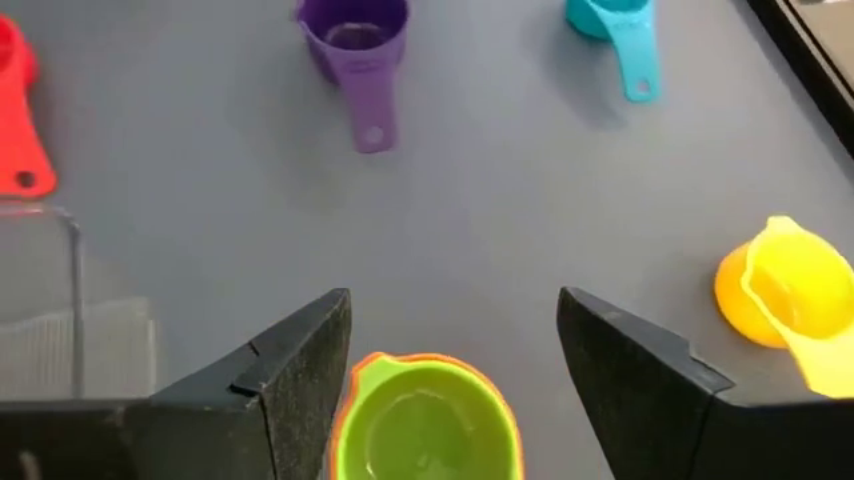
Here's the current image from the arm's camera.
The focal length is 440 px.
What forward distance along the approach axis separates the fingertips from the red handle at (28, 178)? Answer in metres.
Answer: 0.170 m
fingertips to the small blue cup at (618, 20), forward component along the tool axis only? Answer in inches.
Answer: 10.5 in
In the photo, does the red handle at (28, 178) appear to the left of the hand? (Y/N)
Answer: Y
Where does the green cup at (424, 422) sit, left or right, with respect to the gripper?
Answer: Left
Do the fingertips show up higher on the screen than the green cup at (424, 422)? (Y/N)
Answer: Y
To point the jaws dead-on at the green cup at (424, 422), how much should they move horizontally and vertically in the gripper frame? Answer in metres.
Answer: Left: 0.011 m / down: 0.114 m
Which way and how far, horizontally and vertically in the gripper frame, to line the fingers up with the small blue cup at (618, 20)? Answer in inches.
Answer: Right: 5.3 in / up: 3.8 in
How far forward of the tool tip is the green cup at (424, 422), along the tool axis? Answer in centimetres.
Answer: 8.5 cm
